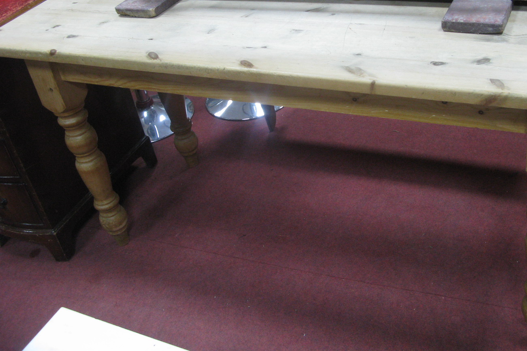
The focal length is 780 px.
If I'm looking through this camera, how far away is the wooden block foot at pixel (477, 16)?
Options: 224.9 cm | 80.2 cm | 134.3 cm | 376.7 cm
224.9 cm

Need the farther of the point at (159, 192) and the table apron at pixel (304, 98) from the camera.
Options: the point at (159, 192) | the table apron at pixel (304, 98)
the point at (159, 192)

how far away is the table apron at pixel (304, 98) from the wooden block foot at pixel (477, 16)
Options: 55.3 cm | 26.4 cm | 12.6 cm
55.3 cm

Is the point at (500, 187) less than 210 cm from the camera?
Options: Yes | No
No

